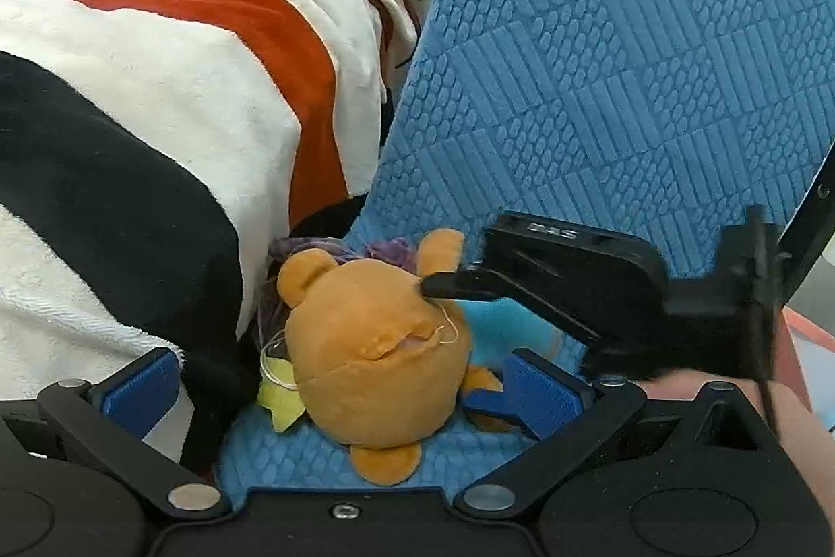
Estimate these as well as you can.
Need the orange-brown plush bear's length.
14.5cm
Camera distance of the blue quilted cover seen at (652, 25)?
30.2cm
Not the length, the width: how wide is the orange-brown plush bear?
9.4cm
